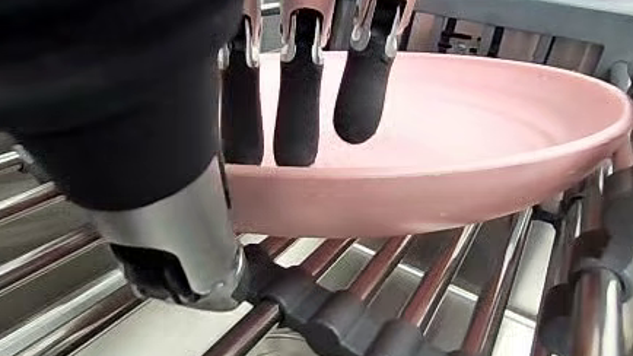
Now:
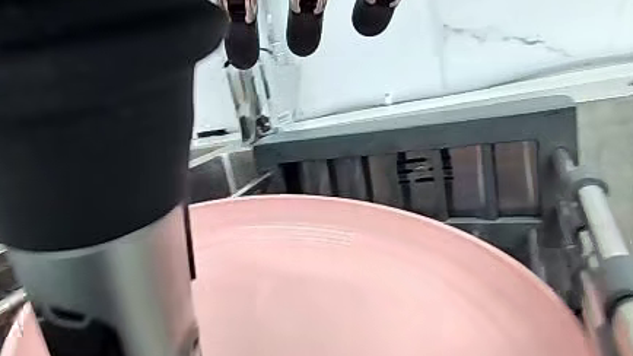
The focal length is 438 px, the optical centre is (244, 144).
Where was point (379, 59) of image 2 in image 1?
out of view
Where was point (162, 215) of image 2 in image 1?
on the gripper
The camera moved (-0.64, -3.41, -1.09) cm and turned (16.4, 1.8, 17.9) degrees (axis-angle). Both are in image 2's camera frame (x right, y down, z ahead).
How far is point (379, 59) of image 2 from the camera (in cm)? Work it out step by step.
In image 1: out of view, so can't triangulate
Estimated depth ≈ 45.9 cm
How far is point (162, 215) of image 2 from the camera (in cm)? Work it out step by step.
In image 1: it moves with the camera, so can't triangulate
Estimated depth ≈ 6.2 cm
